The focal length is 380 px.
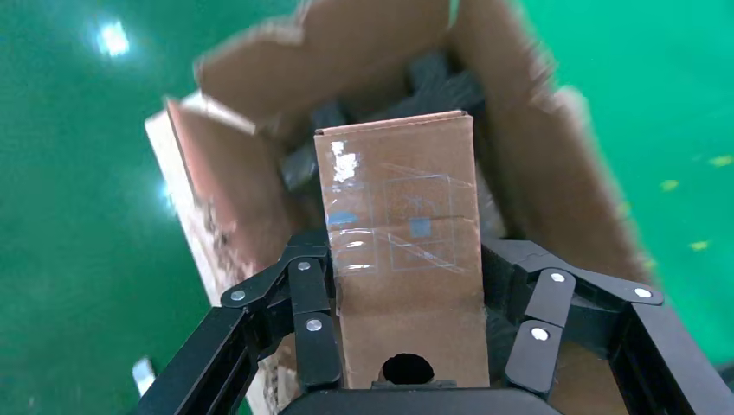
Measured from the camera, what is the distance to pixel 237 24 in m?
0.49

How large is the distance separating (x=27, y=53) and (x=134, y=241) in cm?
32.0

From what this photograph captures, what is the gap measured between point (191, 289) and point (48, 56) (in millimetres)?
399

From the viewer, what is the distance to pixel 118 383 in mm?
550

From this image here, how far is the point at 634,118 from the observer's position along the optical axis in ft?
1.41

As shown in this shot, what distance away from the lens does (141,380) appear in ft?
1.79

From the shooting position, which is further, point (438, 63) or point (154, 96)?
point (154, 96)

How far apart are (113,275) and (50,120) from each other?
246 mm

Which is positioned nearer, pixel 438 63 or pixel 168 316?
pixel 438 63

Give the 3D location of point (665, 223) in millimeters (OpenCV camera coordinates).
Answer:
(343, 13, 431)

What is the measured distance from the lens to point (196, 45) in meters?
0.50

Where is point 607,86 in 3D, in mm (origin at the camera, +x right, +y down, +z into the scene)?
(277, -145, 432)

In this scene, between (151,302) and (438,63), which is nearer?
(438,63)

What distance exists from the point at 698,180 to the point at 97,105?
2.551ft

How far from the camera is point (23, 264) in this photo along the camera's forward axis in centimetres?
56.3

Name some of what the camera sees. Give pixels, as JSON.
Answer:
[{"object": "cardboard box", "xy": [402, 260]}]

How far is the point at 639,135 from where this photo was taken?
43.0 centimetres

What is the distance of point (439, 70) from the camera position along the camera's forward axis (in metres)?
0.36
